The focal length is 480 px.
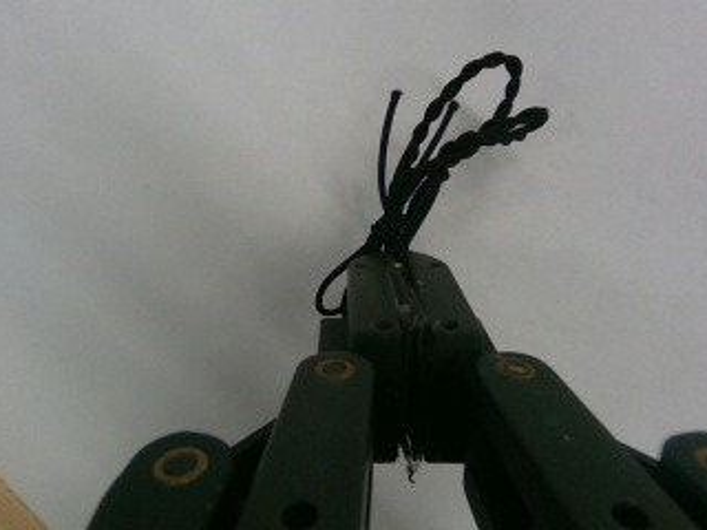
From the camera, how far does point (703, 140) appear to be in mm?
125

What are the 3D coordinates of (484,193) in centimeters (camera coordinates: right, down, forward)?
(3.5, -1.9, 12.8)

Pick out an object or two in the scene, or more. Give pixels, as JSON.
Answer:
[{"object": "black twisted cord", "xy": [438, 166]}]

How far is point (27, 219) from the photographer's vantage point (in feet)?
0.436

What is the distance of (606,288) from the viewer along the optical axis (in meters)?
0.129

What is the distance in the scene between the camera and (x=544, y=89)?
0.125 m

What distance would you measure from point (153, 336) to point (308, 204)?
2.27 inches

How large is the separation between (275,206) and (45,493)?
10.9cm

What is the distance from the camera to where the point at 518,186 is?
0.127m

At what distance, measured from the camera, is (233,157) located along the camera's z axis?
0.130 meters

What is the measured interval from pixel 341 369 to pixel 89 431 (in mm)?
106

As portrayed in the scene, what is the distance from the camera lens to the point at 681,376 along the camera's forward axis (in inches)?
5.13

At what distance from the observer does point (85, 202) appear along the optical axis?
0.132 m

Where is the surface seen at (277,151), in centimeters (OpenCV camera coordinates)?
(-2.1, -3.1, 12.9)

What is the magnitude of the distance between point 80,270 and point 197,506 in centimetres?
10.8
